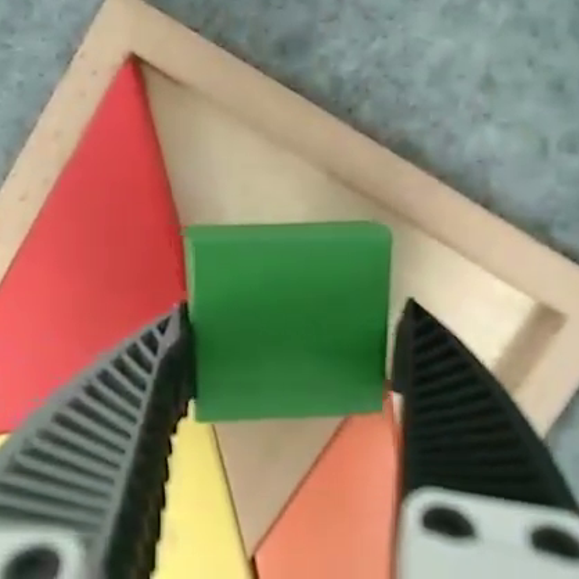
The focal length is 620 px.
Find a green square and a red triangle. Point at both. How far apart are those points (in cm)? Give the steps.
Green square: pixel (290, 298), depth ~ 11.6 cm
Red triangle: pixel (96, 270), depth ~ 13.2 cm
Difference in the image plane ~ 4.0 cm
Depth difference = 13.2 - 11.6 = 1.6 cm
Total distance = sqrt(difference in the image plane**2 + depth difference**2) = sqrt(4.0**2 + 1.6**2) = 4.3 cm
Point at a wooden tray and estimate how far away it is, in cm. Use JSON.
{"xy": [252, 153], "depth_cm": 13.4}
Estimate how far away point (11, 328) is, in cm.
13.4
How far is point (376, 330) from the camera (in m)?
0.118
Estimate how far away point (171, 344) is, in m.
0.109
